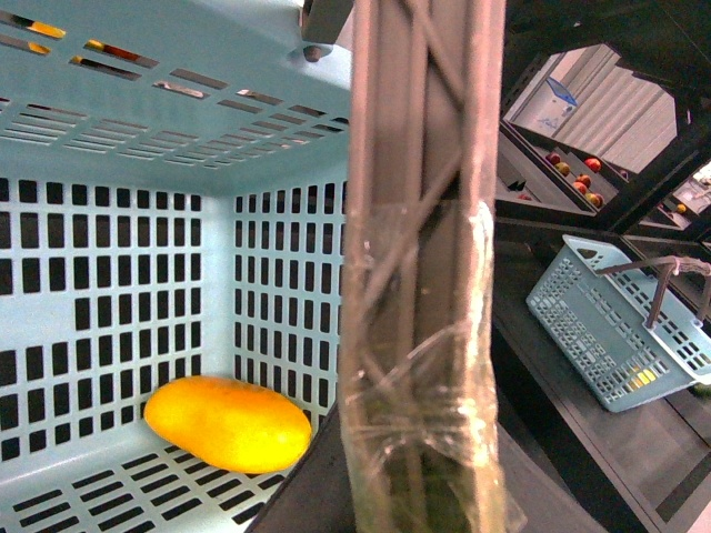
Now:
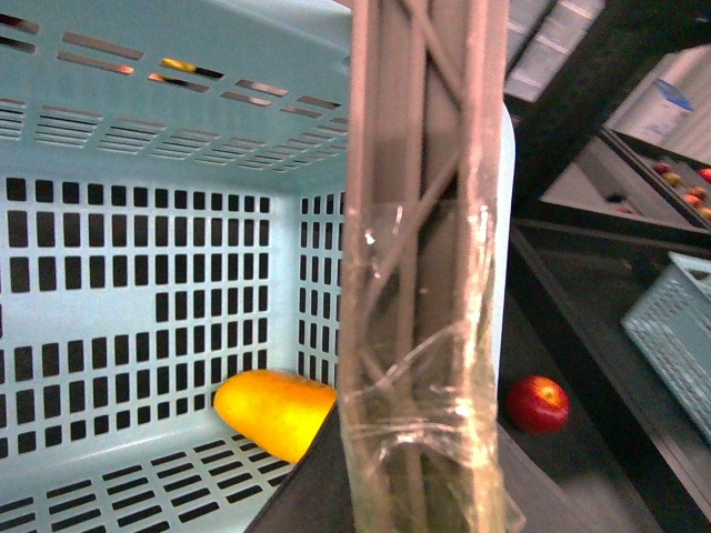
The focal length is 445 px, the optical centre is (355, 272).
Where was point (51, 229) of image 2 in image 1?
out of view
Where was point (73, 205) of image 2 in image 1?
out of view
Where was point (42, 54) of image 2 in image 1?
out of view
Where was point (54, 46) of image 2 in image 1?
out of view
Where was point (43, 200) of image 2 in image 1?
out of view
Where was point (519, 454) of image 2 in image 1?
on the gripper
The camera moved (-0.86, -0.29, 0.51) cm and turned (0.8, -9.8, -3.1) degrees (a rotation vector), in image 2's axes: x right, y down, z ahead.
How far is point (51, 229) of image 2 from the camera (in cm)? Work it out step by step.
Same point in image 1: out of view, so can't triangulate
Depth ≈ 26.4 cm
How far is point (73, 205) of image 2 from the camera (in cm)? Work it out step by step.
Same point in image 1: out of view, so can't triangulate
Depth ≈ 27.0 cm
